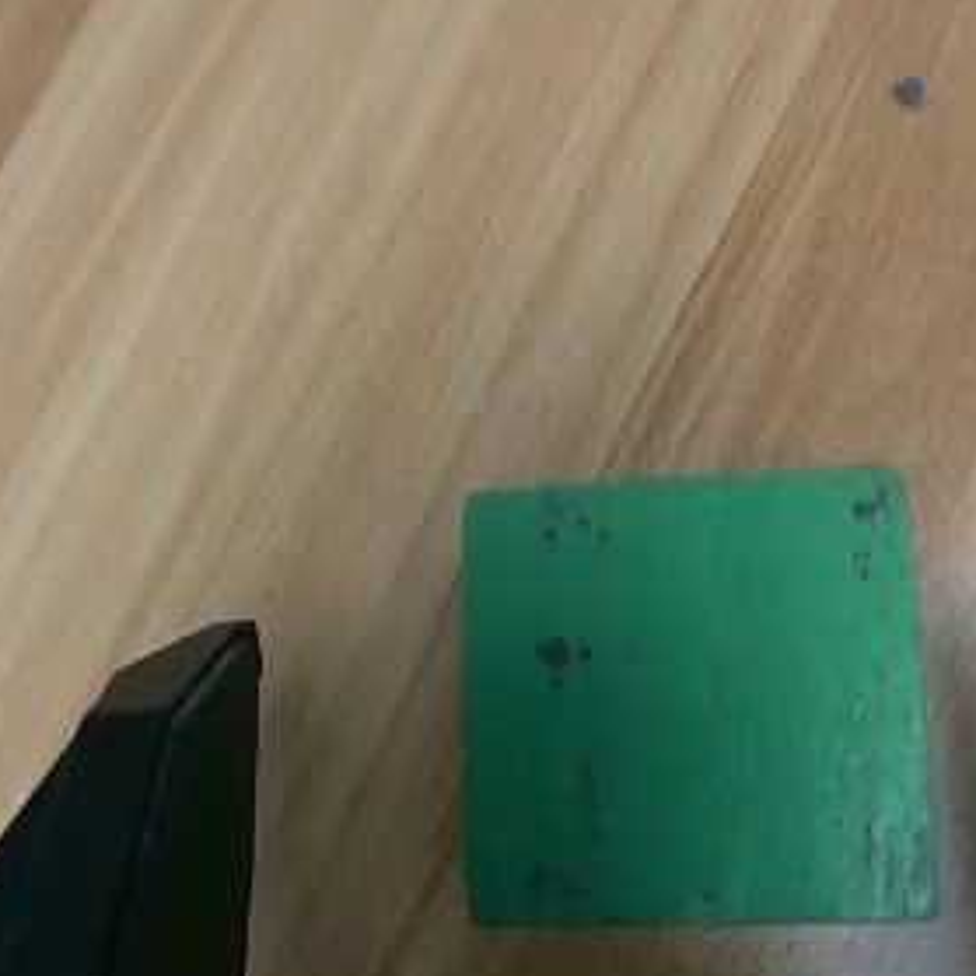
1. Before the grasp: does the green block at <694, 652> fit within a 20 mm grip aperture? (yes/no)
No
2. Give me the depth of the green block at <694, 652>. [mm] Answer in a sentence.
The range from the camera to the green block at <694, 652> is 126 mm.
